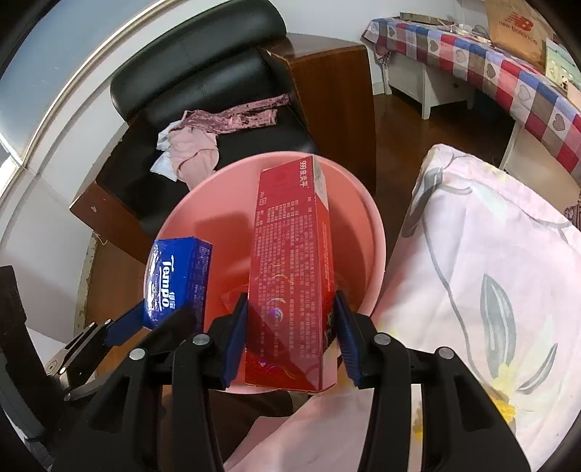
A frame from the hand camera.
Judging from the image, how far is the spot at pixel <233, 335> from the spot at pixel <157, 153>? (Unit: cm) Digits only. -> 88.2
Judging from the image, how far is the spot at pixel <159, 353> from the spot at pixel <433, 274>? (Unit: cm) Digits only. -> 18.2
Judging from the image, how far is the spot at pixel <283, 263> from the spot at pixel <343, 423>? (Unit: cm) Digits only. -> 12.3
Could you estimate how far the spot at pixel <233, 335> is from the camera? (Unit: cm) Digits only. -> 8.3
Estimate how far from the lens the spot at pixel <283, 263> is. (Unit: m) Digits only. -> 0.111
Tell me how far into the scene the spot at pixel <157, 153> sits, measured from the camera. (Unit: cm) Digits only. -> 70.9
